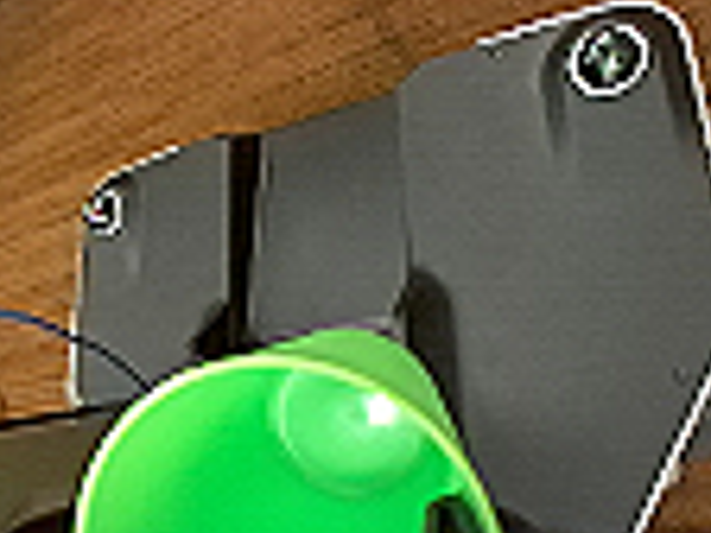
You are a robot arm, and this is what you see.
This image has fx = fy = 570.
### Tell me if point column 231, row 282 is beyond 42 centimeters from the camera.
Yep.

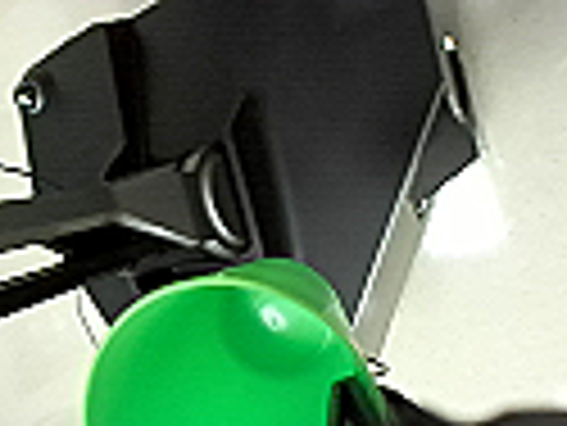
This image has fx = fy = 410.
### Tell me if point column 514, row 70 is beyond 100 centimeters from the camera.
Nope.

